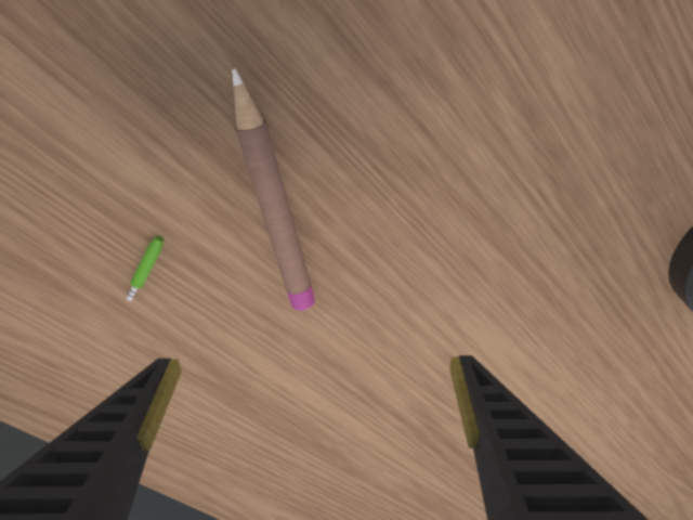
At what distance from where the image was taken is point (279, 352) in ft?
1.058

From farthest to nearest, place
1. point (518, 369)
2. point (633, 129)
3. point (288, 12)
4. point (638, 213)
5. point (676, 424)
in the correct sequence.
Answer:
point (676, 424), point (518, 369), point (638, 213), point (633, 129), point (288, 12)

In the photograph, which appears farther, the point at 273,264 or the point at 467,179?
the point at 273,264

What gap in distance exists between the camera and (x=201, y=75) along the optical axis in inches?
8.57

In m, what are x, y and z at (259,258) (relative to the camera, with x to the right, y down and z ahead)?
(-0.051, -0.001, 0.277)

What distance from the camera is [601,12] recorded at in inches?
8.13

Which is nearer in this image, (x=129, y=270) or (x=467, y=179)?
(x=467, y=179)

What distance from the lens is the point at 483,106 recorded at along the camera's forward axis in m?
0.229

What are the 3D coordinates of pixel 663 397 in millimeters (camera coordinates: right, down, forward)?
(243, 105, 360)

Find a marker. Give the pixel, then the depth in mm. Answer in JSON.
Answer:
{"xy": [271, 196], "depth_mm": 238}

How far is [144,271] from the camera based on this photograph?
272 millimetres

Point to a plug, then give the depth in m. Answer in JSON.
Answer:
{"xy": [145, 265], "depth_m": 0.269}

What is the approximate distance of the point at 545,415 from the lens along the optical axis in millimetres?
369

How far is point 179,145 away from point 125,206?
50 mm

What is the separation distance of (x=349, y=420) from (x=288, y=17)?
0.284m

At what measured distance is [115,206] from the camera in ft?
0.838

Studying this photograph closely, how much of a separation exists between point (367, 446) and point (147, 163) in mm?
278

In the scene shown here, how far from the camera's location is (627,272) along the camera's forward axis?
0.290 m

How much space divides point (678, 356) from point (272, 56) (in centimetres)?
33.7
